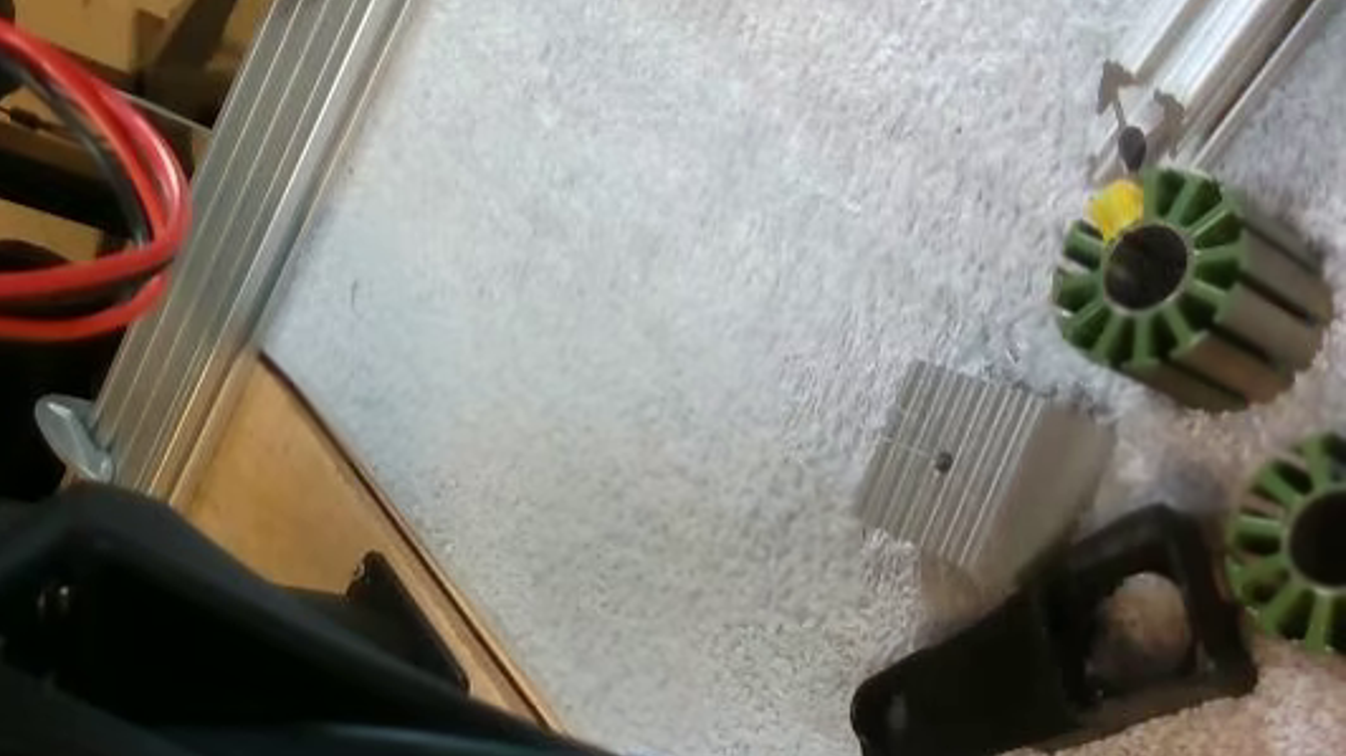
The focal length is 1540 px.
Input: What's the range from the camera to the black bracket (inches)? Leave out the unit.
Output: 13.1
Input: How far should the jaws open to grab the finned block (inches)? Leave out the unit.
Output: 1.8
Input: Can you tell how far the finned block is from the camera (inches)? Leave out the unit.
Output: 13.3
